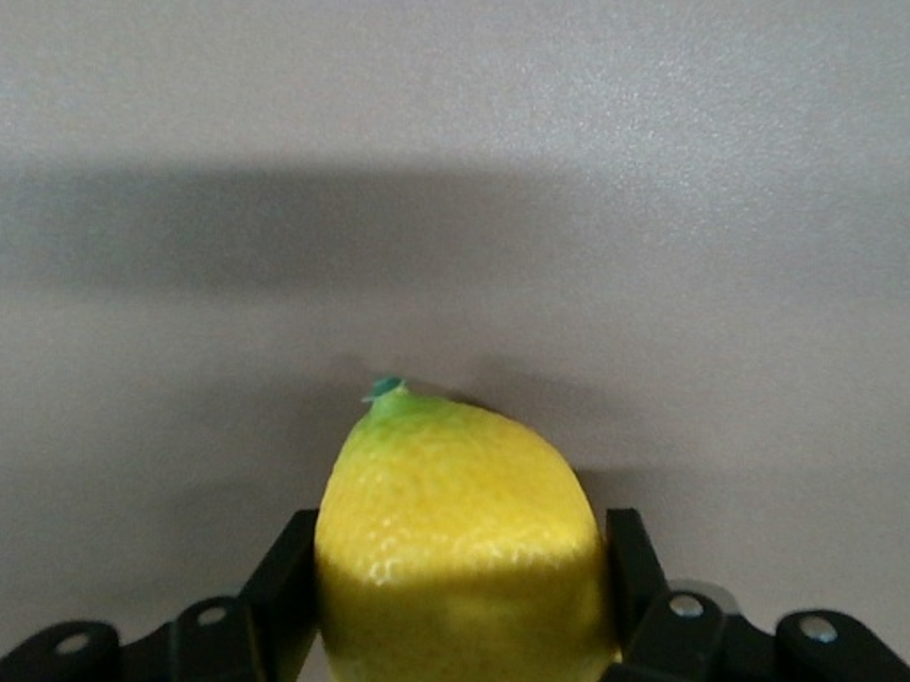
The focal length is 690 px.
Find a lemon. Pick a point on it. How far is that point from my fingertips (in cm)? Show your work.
Where the fingertips would meet: pixel (468, 534), depth ≈ 16.4 cm
Lemon: pixel (463, 557), depth ≈ 12.1 cm
Forward = object depth − fingertip depth = 12.1 − 16.4 = -4.3 cm
Right of the fingertips ≈ 0.2 cm
Down from the fingertips ≈ -1.2 cm
Total distance = √(forward² + right² + down²) = √((-4.3)² + 0.2² + (-1.2)²) = 4.5 cm
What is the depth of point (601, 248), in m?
0.156
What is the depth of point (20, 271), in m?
0.152
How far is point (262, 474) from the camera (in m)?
0.162
